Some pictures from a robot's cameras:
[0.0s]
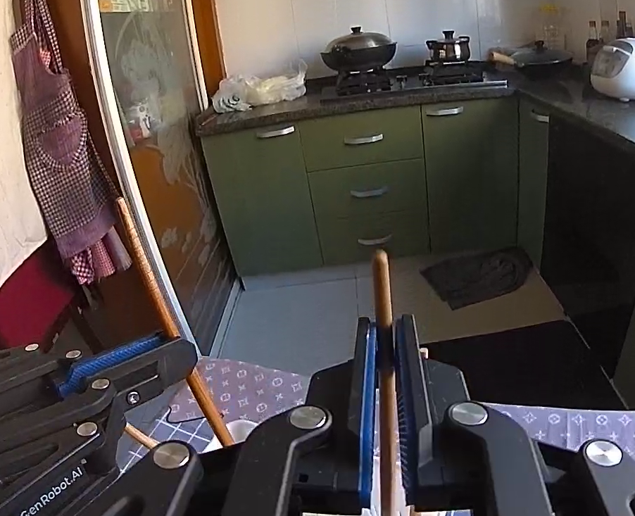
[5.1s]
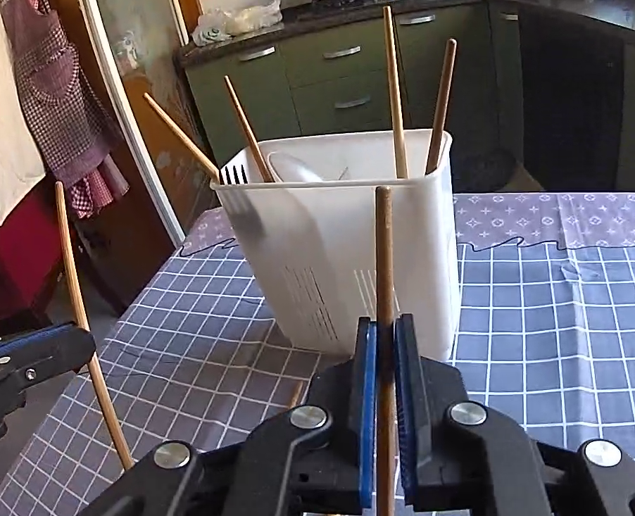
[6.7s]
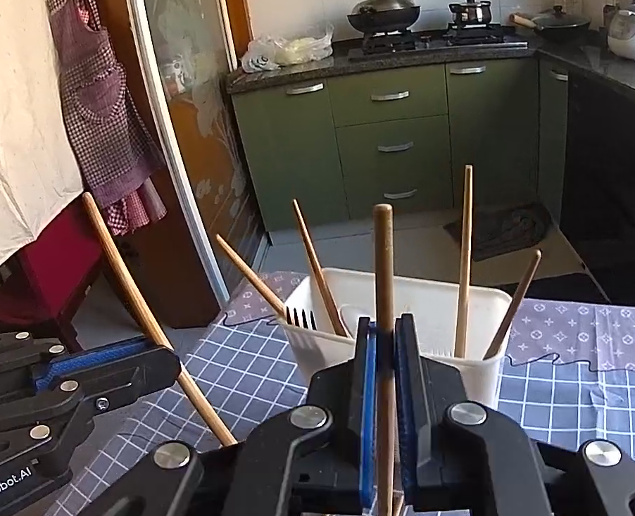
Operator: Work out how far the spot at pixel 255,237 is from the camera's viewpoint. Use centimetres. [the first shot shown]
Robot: 190 centimetres from the camera.
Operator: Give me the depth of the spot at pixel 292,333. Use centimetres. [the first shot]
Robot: Roughly 174 centimetres from the viewpoint.
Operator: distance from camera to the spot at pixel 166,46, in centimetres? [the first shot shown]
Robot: 143 centimetres or so.
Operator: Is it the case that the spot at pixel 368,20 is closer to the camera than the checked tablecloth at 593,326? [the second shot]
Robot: nope
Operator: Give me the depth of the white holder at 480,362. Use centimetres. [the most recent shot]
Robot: The camera is 22 centimetres from the white holder at 480,362.
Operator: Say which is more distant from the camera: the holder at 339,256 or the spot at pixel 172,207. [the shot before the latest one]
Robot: The spot at pixel 172,207 sits farther back.
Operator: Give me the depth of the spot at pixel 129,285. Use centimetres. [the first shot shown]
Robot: 138 centimetres or so.
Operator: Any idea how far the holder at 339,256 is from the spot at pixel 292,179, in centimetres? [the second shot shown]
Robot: I'd say 7 centimetres.
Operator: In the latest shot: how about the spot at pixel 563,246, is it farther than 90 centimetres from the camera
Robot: yep
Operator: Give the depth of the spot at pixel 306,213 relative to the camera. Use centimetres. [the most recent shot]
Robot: About 199 centimetres.
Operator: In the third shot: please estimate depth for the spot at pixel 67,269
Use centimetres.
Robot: About 127 centimetres.
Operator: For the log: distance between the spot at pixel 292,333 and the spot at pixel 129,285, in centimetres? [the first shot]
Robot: Best guess: 68 centimetres.
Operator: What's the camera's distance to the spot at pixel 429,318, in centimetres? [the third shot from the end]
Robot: About 166 centimetres from the camera.
